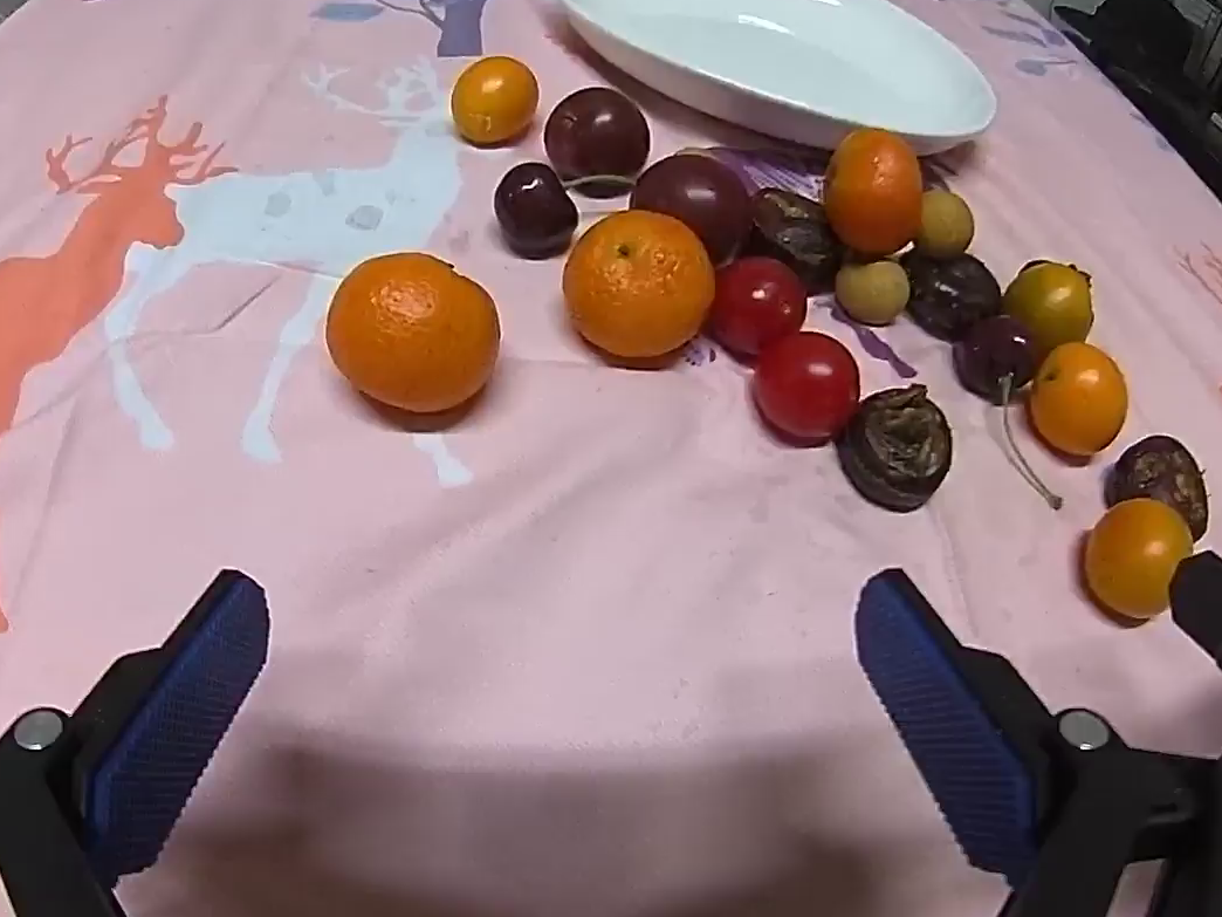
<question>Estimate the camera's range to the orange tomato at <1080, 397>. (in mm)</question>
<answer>Maybe 191 mm.</answer>
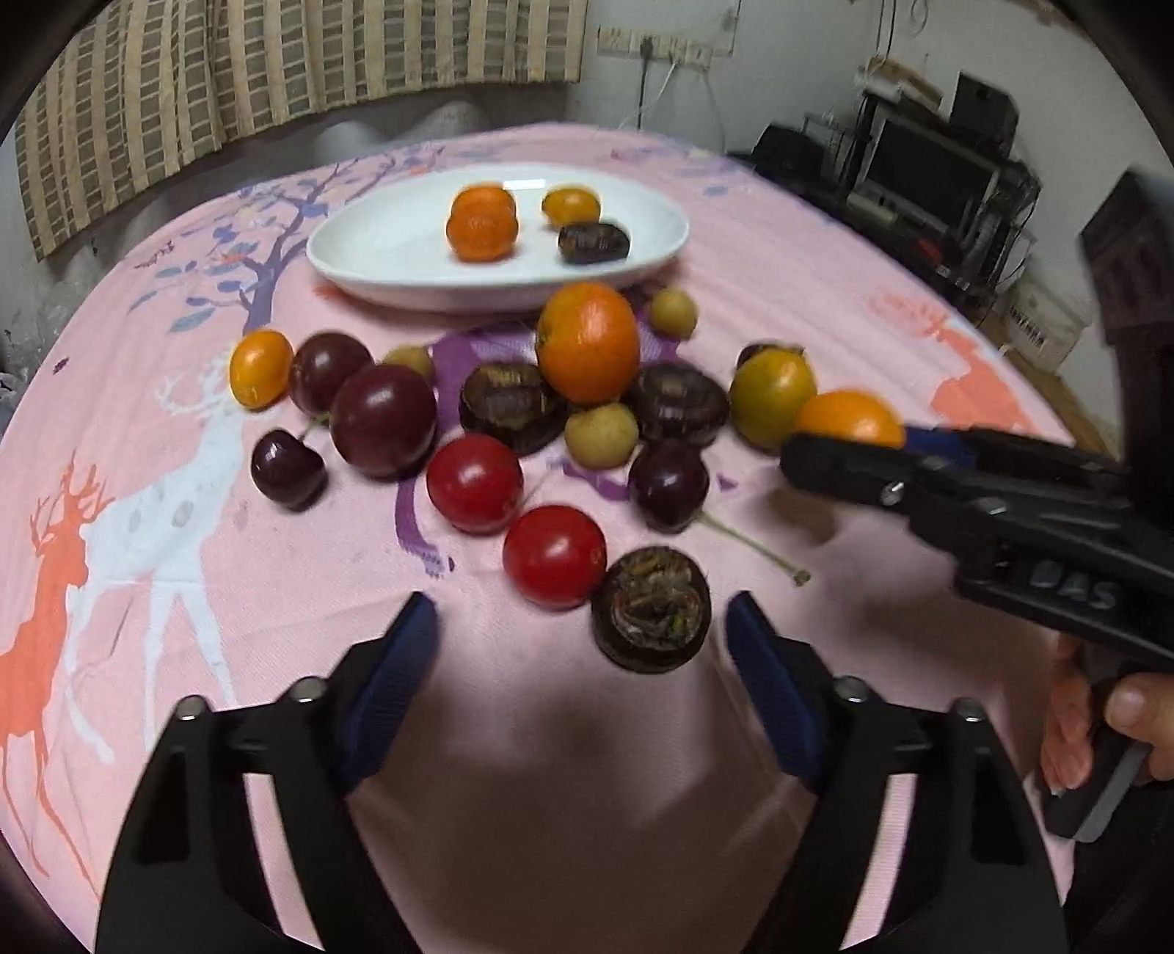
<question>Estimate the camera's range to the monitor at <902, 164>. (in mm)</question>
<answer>Maybe 852 mm.</answer>
